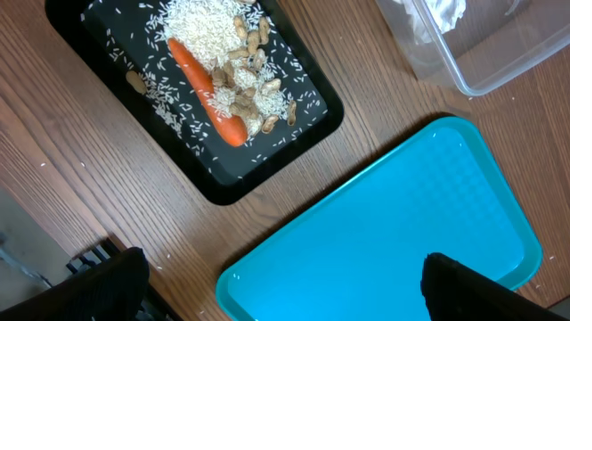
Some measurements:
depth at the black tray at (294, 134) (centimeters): 35.6
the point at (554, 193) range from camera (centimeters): 41.4
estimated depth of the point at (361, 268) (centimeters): 41.9
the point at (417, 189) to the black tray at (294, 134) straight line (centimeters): 18.6
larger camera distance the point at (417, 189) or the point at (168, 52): point at (417, 189)
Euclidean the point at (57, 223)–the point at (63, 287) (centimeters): 38.8
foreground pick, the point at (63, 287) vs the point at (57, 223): point at (63, 287)
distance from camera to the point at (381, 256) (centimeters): 41.6
